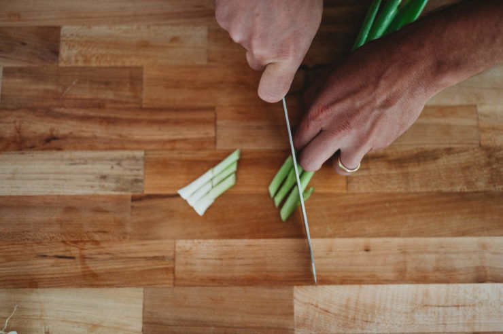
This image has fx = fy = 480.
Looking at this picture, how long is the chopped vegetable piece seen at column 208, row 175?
72 mm
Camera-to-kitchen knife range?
449 mm
